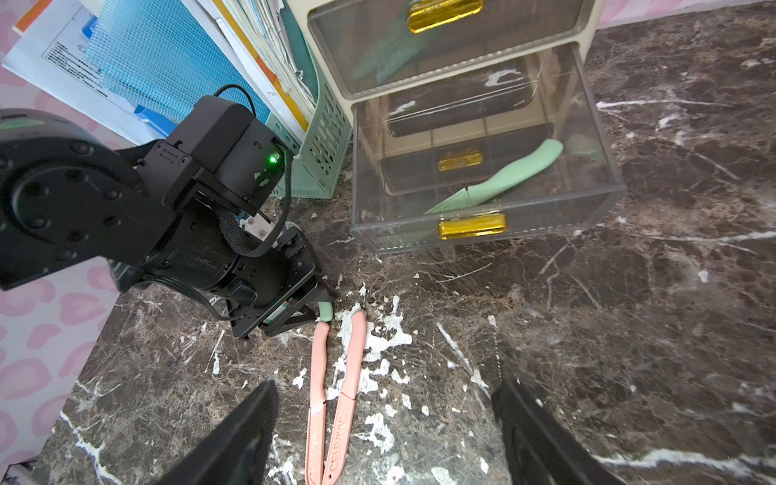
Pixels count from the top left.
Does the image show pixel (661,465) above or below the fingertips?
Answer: In the image, pixel (661,465) is below the fingertips.
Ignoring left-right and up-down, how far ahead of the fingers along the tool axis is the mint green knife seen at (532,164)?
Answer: Around 18.8 centimetres to go.
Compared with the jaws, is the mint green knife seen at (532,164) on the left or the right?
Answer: My answer: right.
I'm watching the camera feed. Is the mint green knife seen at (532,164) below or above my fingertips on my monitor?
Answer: The mint green knife seen at (532,164) appears above the fingertips in the photo.
